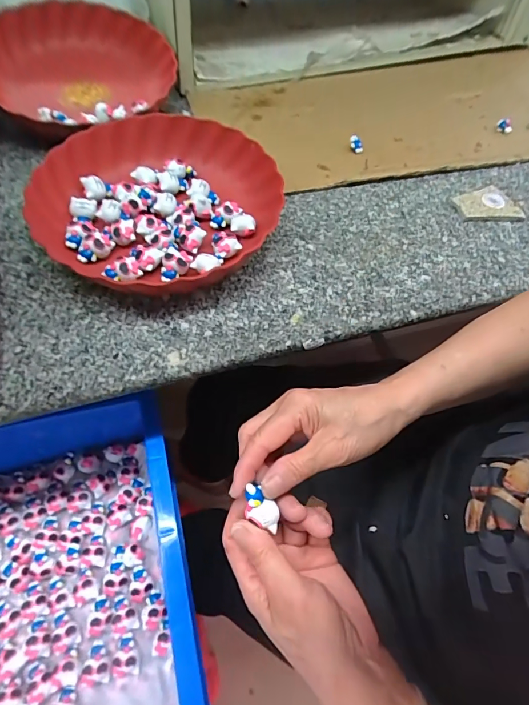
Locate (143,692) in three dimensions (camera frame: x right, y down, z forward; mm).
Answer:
(-119, 334, 392)

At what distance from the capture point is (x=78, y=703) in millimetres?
380

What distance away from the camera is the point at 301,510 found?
0.911ft

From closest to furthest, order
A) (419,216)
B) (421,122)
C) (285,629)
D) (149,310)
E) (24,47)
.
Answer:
(285,629) → (149,310) → (419,216) → (24,47) → (421,122)

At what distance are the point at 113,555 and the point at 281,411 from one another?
0.298 metres

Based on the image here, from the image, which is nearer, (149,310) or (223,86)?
(149,310)

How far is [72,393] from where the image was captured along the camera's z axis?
12.99 inches

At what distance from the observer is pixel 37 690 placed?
0.377m

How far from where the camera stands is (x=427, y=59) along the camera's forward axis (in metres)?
0.675

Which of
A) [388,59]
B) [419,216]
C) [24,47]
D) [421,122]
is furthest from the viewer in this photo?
[421,122]

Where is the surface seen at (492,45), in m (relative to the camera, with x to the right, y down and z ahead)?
(0.392, -0.526, 0.684)

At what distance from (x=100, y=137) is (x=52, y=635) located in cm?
52.1

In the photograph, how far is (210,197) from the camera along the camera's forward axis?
444mm

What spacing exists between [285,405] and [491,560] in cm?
17.5

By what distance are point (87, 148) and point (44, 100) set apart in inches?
6.94

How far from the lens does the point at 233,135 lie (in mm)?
443

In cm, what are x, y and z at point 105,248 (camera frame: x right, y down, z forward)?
(-15.7, -10.3, 39.4)

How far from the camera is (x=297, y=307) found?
1.278ft

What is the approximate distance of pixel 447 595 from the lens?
12.85 inches

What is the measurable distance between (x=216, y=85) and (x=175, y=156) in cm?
21.0

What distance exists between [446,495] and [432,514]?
0.070 feet

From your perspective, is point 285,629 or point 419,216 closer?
point 285,629
